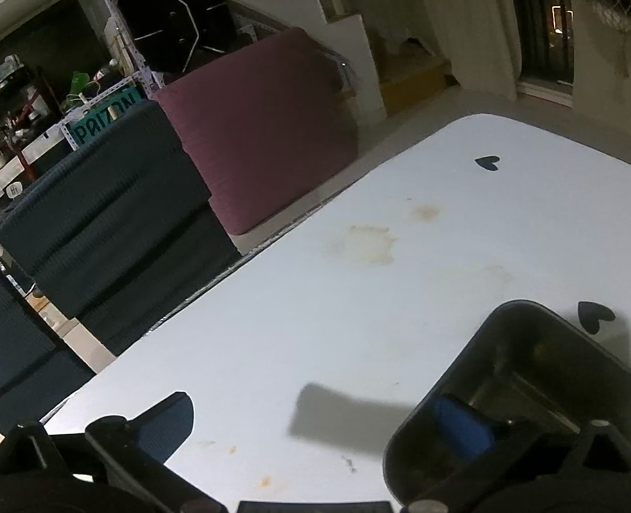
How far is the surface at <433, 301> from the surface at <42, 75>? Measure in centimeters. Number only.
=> 199.0
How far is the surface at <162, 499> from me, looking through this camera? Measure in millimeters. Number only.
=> 55
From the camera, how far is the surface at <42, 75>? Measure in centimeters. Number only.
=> 134.4
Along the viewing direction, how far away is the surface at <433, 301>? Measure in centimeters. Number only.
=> 24.5
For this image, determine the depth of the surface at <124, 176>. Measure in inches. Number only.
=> 24.8
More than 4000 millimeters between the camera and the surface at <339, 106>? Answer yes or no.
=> no
